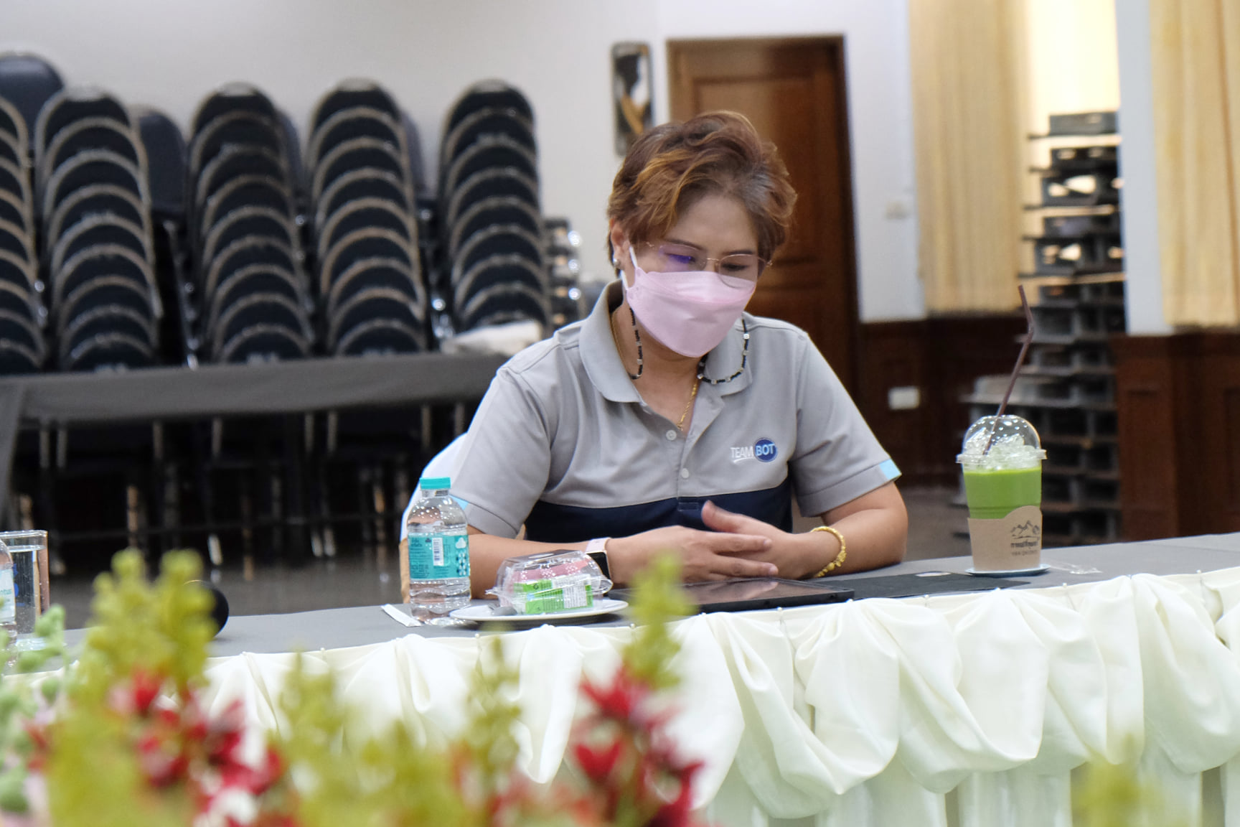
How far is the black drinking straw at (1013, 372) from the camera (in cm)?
392.3
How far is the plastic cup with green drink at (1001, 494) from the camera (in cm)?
393.2
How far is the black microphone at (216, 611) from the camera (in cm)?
371.7
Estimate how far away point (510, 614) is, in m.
3.721
